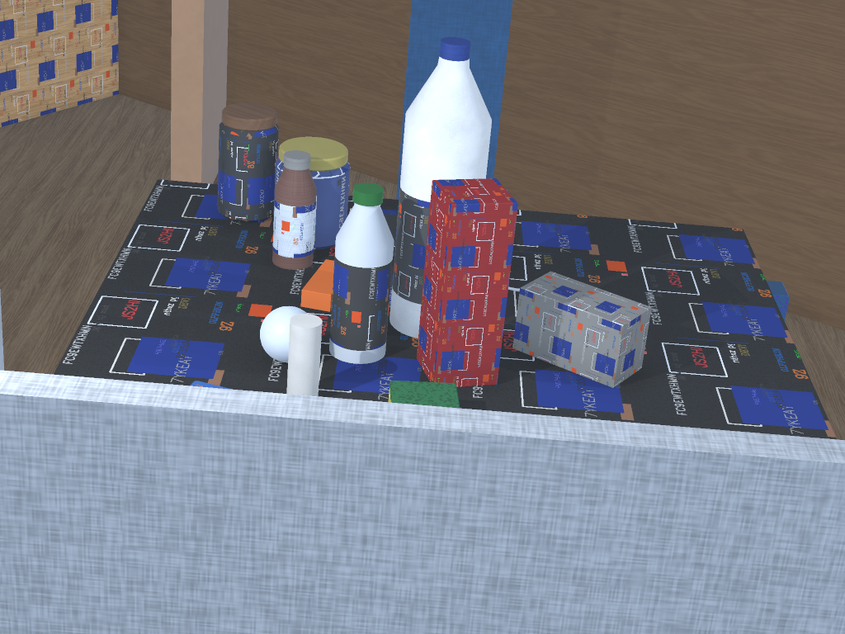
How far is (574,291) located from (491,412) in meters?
0.898

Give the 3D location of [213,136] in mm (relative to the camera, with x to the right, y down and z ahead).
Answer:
(-629, -542, 4402)

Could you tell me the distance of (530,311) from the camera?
4.976 ft

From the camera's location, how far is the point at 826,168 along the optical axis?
378.8 cm

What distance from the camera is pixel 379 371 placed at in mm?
1476

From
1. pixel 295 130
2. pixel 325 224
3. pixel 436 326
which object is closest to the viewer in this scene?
pixel 436 326

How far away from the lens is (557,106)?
418.7 centimetres

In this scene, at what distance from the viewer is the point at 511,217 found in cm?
139.0

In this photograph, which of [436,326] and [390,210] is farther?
[390,210]

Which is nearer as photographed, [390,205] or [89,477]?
[89,477]

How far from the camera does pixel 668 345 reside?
1584 mm

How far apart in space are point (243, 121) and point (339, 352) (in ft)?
1.261

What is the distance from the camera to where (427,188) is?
1477 millimetres

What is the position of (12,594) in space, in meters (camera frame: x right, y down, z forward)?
(-0.183, 0.124, 0.655)

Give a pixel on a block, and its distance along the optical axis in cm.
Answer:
(319, 288), 159.4 cm

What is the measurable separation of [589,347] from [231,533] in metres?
0.888

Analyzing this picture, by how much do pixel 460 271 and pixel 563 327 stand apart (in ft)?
0.508

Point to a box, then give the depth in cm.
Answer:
(465,281), 140.7 cm

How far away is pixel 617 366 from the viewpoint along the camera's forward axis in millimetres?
1475
